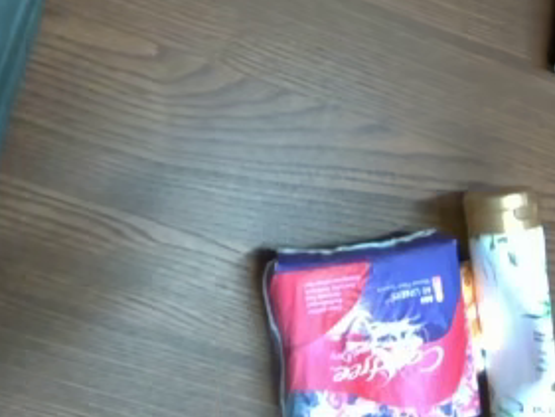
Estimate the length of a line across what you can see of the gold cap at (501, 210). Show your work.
True size ≈ 4.6 cm
Edges: (467, 214), (536, 207)
Size in pixels = √((536 - 467)² + (214 - 207)²) = 69 px
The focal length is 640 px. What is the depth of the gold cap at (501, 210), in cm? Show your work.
Depth = focal length × true size / size in pixels = 640 × 4.6 / 69 = 42.7 cm
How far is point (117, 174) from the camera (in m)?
0.453
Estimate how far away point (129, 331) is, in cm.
44.1
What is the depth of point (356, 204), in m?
0.482
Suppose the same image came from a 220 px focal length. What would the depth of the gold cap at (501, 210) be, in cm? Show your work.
Depth = focal length × true size / size in pixels = 220 × 4.6 / 69 = 14.7 cm
